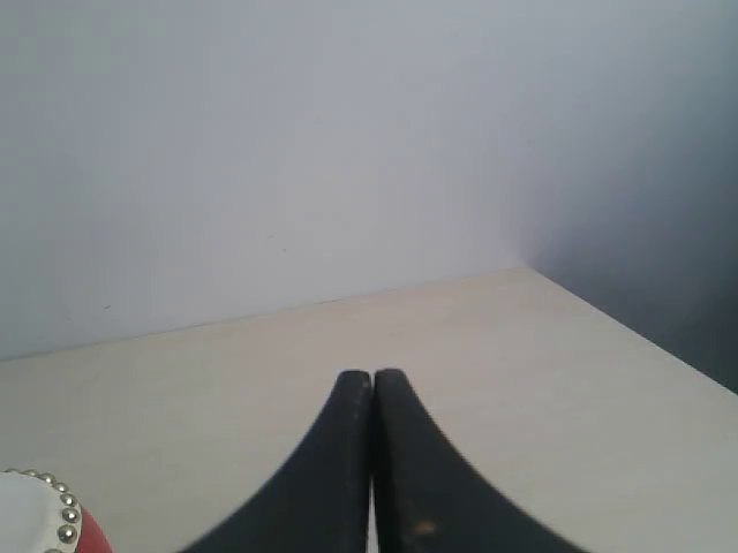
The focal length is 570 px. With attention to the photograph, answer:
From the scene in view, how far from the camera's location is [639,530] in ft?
1.135

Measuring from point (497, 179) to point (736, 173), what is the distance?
0.333 m

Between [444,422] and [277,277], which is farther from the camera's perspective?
[277,277]

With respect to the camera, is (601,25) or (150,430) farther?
(601,25)

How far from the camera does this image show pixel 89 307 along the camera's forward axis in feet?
1.872

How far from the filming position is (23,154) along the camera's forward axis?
1.591 ft

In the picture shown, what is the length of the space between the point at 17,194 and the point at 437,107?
0.392m

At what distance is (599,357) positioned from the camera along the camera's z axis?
0.520m

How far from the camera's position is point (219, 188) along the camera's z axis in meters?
0.546

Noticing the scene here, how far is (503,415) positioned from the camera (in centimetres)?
45.5

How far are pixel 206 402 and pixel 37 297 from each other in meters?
0.206

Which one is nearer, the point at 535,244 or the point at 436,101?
the point at 436,101

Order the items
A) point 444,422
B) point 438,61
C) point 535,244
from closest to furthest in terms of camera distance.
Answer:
point 444,422, point 438,61, point 535,244

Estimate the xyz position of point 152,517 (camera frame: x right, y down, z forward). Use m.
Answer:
(-0.142, 0.175, 0.380)

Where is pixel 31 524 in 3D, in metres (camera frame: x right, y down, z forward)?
(-0.124, 0.101, 0.211)

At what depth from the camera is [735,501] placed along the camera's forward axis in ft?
1.186

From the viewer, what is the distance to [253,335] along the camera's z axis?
59.5 cm

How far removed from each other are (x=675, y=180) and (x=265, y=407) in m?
0.554

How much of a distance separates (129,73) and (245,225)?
0.564ft

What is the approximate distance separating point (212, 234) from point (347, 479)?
1.693 feet

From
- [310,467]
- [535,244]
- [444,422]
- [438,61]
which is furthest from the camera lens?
[535,244]

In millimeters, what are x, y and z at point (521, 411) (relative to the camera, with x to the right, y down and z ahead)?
(124, 127, 458)

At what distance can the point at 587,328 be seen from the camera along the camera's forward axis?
1.862 ft
